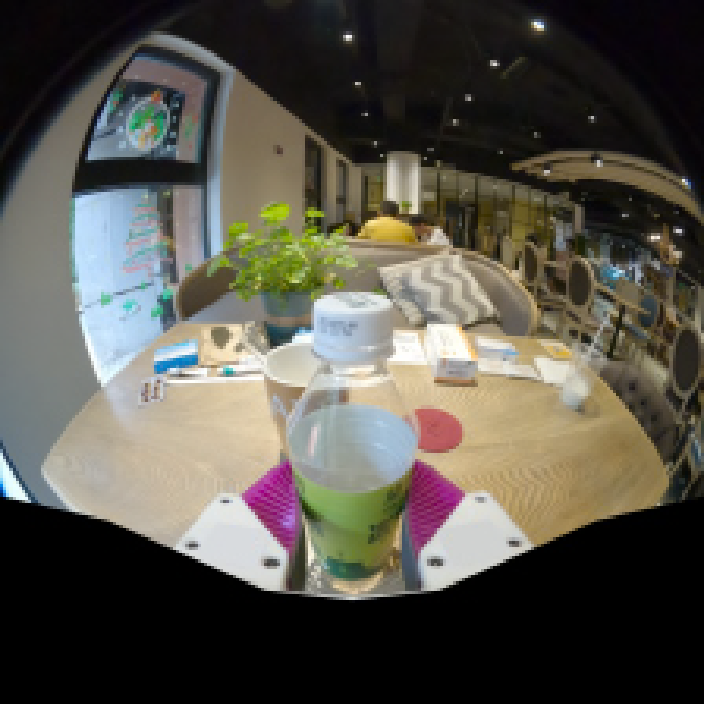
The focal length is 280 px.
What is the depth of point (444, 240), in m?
2.627
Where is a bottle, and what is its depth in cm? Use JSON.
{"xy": [353, 438], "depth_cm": 8.9}
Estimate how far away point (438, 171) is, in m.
5.036
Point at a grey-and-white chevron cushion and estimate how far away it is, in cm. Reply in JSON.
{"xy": [444, 290], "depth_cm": 125.6}
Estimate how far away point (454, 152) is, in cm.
444.3
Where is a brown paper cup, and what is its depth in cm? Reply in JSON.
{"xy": [290, 369], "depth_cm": 30.7}
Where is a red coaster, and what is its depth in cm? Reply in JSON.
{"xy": [441, 432], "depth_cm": 36.0}
